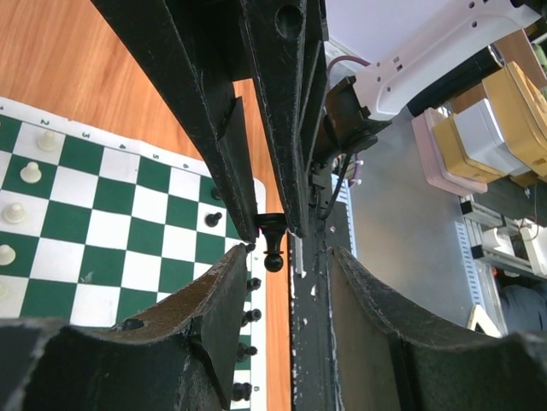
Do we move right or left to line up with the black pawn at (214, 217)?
Left

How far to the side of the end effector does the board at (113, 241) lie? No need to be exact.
0.18 m left

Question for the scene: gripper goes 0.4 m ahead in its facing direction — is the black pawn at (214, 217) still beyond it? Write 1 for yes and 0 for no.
0

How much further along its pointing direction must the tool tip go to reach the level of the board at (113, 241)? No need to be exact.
Around 0.12 m

